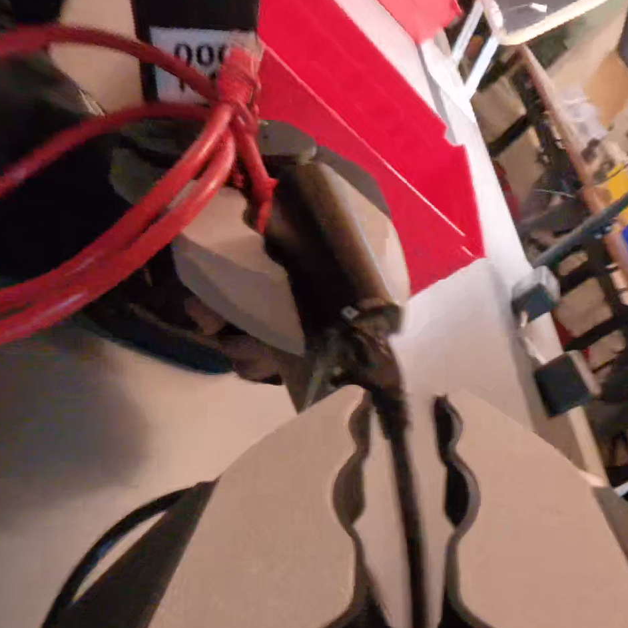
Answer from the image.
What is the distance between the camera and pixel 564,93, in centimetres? approximately 300.1 cm
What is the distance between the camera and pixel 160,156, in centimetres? approximately 22.8 cm
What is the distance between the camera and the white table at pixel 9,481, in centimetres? approximately 25.4 cm
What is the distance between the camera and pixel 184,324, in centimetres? approximately 33.3 cm
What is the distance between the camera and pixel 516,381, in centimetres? approximately 67.5 cm
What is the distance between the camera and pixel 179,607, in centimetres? approximately 6.9 cm
